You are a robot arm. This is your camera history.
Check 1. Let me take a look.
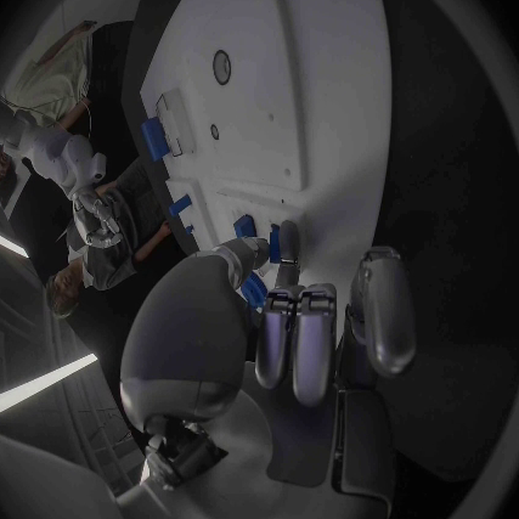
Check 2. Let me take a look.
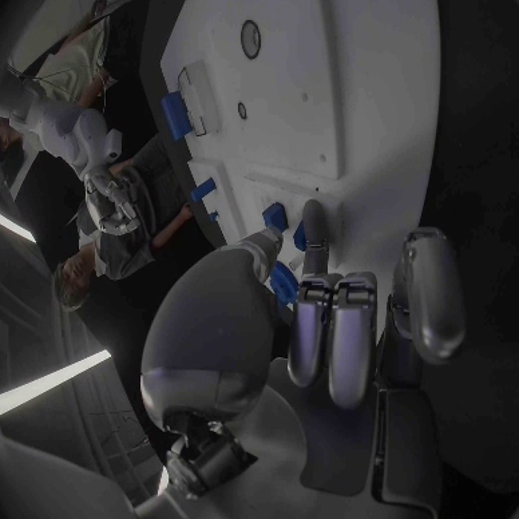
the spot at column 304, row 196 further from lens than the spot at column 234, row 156 no
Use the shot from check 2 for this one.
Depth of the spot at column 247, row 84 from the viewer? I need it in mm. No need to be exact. 118mm
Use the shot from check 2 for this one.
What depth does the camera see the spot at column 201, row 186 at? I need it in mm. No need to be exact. 265mm
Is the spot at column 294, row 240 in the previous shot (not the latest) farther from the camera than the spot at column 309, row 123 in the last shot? yes
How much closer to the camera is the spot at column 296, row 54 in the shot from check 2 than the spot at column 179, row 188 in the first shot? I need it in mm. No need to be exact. 207mm
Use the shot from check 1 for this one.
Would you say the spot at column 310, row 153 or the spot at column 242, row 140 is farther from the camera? the spot at column 242, row 140
